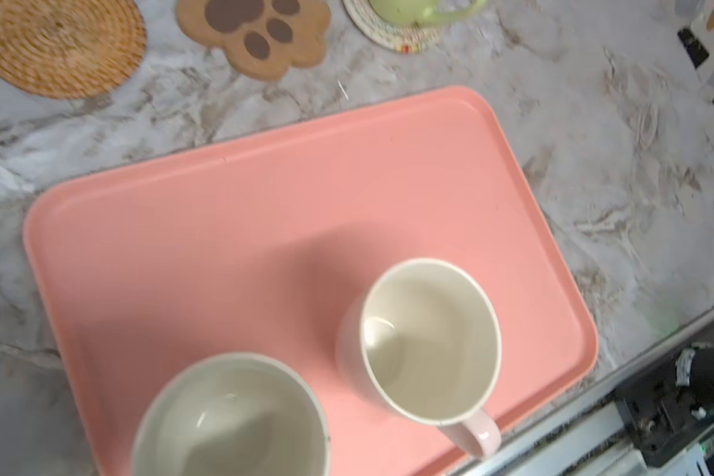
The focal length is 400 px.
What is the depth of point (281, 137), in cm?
31.7
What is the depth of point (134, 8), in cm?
30.7
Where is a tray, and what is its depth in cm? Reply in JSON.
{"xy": [214, 249], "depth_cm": 28.7}
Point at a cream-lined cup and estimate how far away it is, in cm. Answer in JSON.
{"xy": [418, 339], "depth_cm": 29.4}
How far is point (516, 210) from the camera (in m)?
0.377
